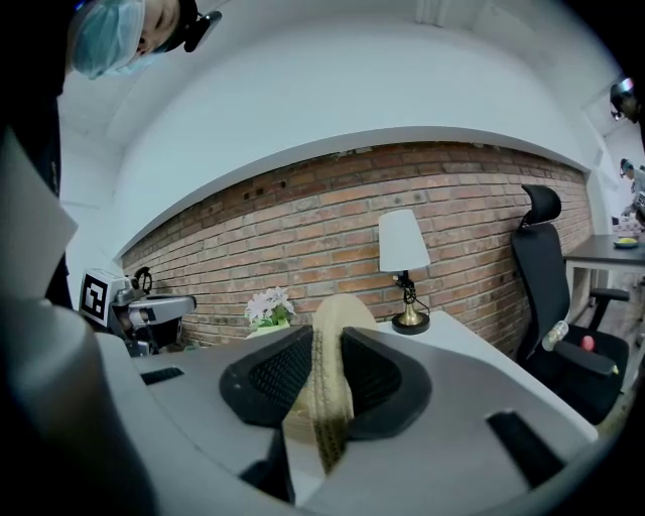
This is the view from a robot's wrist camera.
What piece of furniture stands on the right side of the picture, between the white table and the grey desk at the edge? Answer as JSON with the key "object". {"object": "black office chair"}
What's the depth to point (x=293, y=315)? No need to be exact. 62 cm, roughly.
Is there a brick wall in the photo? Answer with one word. Yes
Distance of point (x=197, y=252) from the lens? No need to be exact. About 72 cm.
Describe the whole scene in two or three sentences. A fisheye view shows a gripper with black fingers around a beige woven item over a white surface. Behind it are a brick wall with white above, a table lamp, pale flowers and a black office chair. A person wearing a face mask is at the top left, and more people are partly visible at the right edge.
How much is the distance from the point at (x=338, y=316) to point (x=323, y=168)? No need to be exact. Approximately 62 cm.
depth check: point (x=415, y=285) vs the point at (x=338, y=316), which is farther The farther one is point (x=415, y=285).
